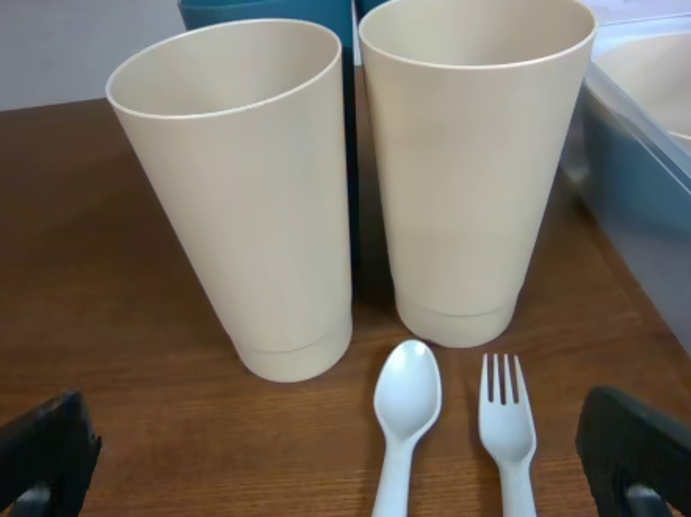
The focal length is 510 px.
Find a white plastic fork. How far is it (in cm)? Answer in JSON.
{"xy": [505, 414], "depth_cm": 24.5}
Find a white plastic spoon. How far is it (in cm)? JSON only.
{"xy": [408, 389], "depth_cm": 25.7}
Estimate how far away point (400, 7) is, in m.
0.226
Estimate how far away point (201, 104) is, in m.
0.236
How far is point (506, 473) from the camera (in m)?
0.222
